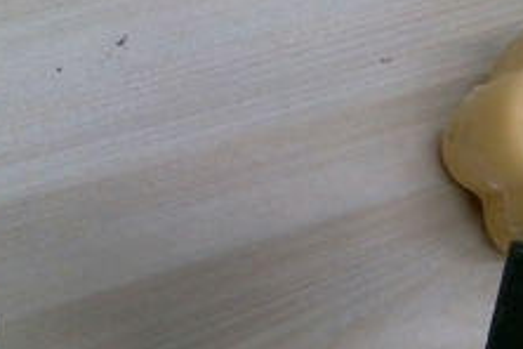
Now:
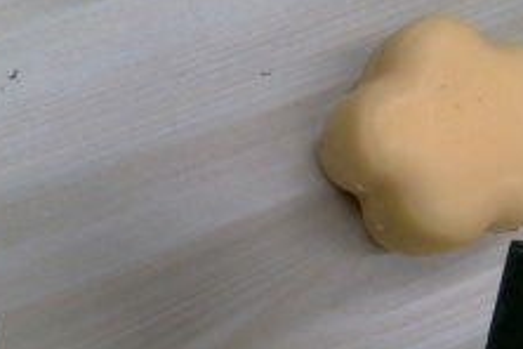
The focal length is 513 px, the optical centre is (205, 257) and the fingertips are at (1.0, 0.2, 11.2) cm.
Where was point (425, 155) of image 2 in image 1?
out of view
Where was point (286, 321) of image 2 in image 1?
[393, 326]
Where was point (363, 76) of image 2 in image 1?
[500, 68]
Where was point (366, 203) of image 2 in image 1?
[494, 204]
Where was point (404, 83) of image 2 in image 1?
out of view
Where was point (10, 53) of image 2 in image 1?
[120, 18]
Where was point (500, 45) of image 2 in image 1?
out of view
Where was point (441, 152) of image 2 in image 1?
out of view
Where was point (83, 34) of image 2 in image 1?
[197, 4]
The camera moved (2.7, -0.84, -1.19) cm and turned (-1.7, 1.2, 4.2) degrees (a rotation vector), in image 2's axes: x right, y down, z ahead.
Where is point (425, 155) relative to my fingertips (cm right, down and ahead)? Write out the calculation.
Same point in image 1: out of view, so can't triangulate
Depth: about 13.1 cm
Right of the camera = (x - centre x) * depth / focal length = (425 - 205) * 13.1 / 513 = 5.6 cm
Down from the camera = (y - centre y) * depth / focal length = (155 - 257) * 13.1 / 513 = -2.6 cm
Offset = (right, down, depth) - fingertips = (5.6, -2.6, 13.1) - (1.0, 0.2, 11.2) = (4.6, -2.8, 1.9) cm
Between the fingers? no
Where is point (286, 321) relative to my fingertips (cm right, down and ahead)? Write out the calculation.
Same point in image 1: (393, 326)
Lens distortion: small
Without the rotation = (393, 326) rotated by (1.7, -1.2, -4.2) degrees = (384, 297)
Disparity in x = 384 - 286 = 98 px
Pixels from centre = 384 - 205 = 179 px
Depth = (focal length * move right - pixels from centre * move ahead) / disparity = (513 * 2.7 - 179 * (-1.19)) / 98 = (1385.1 - (-213.01)) / 98 = 1598.11 / 98 = 16.3 cm
Right of the camera = (x - centre x) * depth / focal length = (286 - 205) * 16.3 / 513 = 2.6 cm
Down from the camera = (y - centre y) * depth / focal length = (321 - 257) * 16.3 / 513 = 2.0 cm
Offset = (right, down, depth) - fingertips = (2.6, 2.0, 16.3) - (1.0, 0.2, 11.2) = (1.6, 1.8, 5.1) cm
Between the fingers? no
